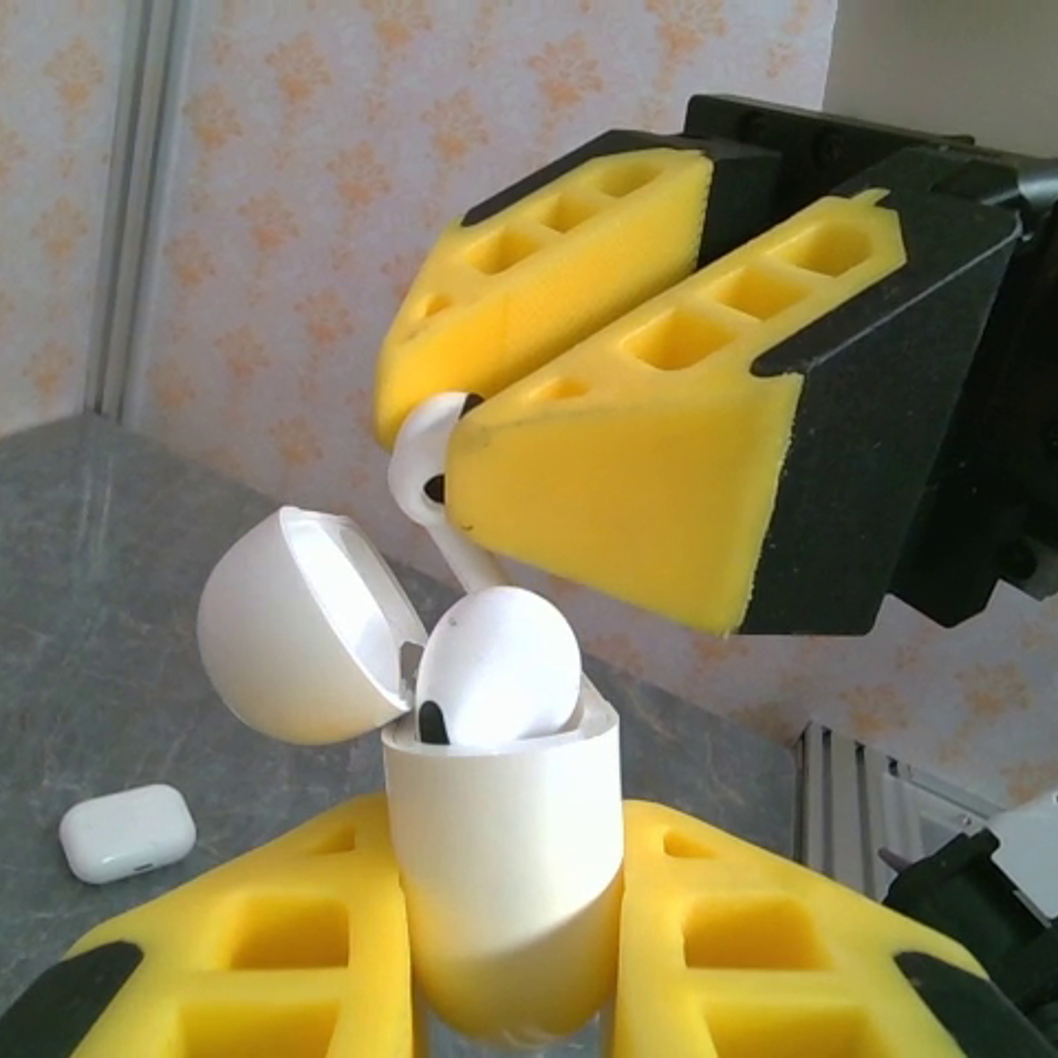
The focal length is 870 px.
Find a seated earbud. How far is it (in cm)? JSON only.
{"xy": [501, 666], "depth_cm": 7.4}
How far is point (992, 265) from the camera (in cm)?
9.8
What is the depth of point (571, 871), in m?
0.069
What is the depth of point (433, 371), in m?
0.117
